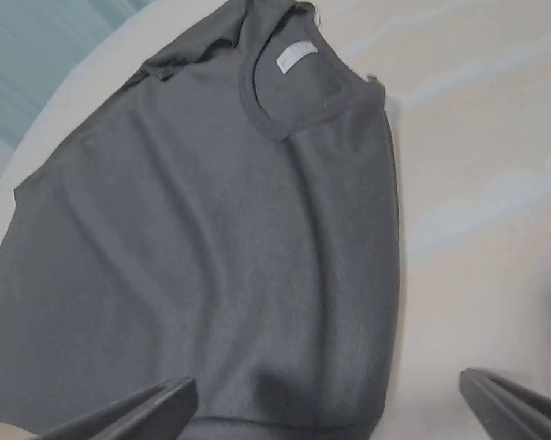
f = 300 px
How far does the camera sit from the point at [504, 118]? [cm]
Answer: 10.8 cm.
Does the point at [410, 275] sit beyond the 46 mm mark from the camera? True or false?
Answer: True.
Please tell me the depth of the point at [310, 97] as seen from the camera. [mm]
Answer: 179 mm.
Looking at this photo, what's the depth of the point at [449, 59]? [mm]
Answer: 142 mm.
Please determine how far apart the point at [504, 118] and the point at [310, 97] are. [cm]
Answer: 11.3 cm.
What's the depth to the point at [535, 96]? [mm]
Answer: 104 mm.
